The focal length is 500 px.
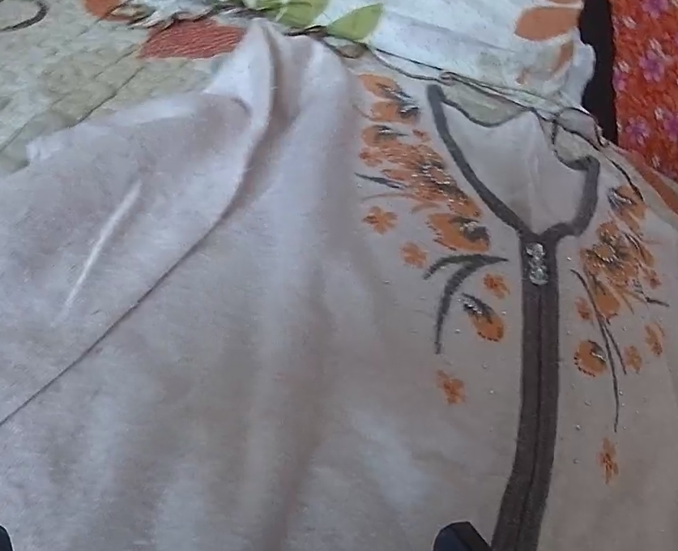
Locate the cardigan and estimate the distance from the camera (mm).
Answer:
(198, 356), 174 mm

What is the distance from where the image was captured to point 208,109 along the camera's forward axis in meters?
0.241

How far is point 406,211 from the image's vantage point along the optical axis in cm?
26.2

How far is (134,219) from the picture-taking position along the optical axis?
0.653ft

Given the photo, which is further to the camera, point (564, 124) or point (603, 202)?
point (564, 124)

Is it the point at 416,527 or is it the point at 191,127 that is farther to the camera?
the point at 191,127

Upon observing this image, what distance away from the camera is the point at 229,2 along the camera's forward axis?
0.393 m

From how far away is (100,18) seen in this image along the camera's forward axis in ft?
1.181

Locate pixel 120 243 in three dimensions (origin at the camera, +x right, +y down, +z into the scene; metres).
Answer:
(-0.088, -0.015, 0.191)

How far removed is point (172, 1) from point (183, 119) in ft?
0.763

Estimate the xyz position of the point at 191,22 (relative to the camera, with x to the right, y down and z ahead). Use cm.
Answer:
(-11.1, -22.4, 37.8)

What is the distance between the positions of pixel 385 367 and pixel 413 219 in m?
0.098

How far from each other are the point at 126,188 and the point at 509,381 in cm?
18.0

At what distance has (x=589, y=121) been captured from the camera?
1.317 ft

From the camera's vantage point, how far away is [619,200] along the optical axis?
0.347m

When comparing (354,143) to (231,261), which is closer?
(231,261)

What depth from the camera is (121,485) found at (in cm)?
13.2

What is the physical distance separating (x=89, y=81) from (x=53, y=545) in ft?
0.963
